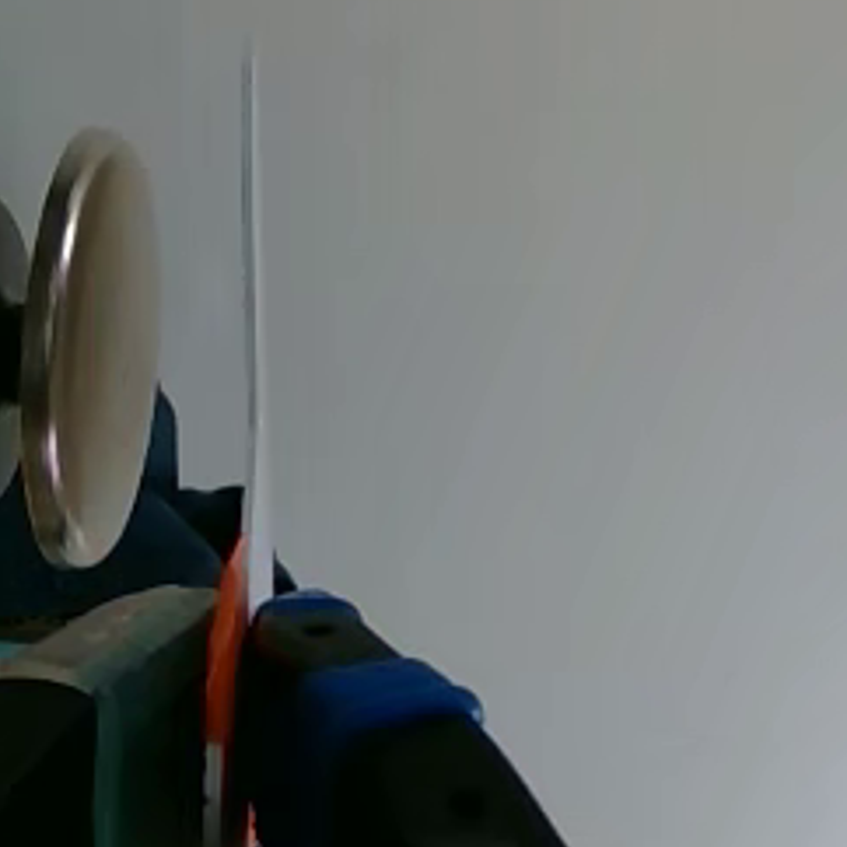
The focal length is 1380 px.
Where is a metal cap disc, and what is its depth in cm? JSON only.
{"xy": [92, 341], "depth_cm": 15.0}
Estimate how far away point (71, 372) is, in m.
0.143
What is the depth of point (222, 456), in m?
1.047
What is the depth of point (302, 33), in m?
0.894
